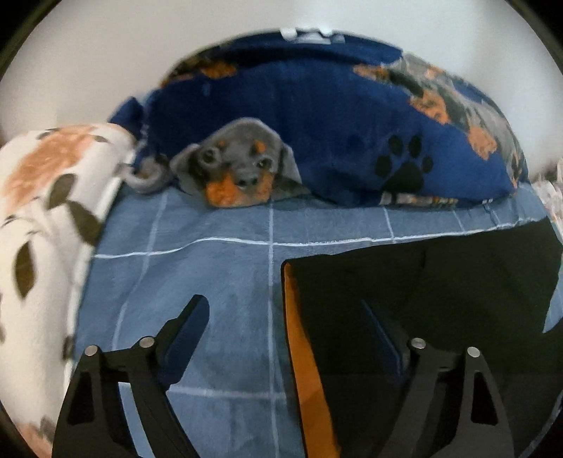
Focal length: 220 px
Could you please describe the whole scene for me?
Two black gripper fingers reach over a blue fabric surface with a pattern of pale lines. A black cloth with an orange edge lies near the fingers, and a navy fabric printed with a dog's face and a paw print is bunched up behind it. On the left is a cream fabric with a floral and leaf print.
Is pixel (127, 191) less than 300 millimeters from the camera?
yes
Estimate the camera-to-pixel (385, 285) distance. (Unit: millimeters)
158 millimeters
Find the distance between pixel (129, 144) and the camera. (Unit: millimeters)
230 millimeters
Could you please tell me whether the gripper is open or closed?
The gripper is open, with its two black fingers spread apart.
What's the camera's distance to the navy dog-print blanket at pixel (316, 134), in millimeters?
166 millimeters
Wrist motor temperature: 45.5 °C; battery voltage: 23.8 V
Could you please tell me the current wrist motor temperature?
The wrist motor temperature is 45.5 °C.
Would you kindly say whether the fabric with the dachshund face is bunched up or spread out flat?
Bunched up
